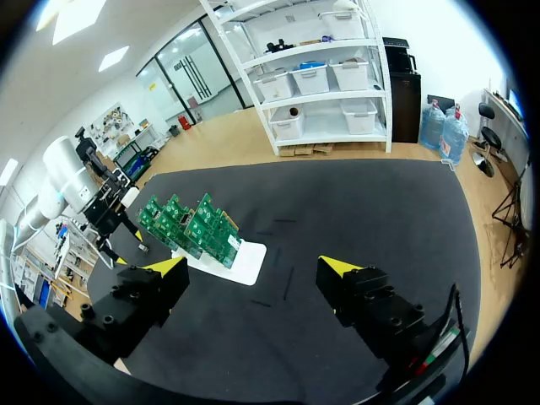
pixel (130, 130) camera range - 332 centimetres
range pixel (130, 130) to pixel (124, 217) - 437 centimetres
lens-to-pixel (290, 273) distance - 26 centimetres
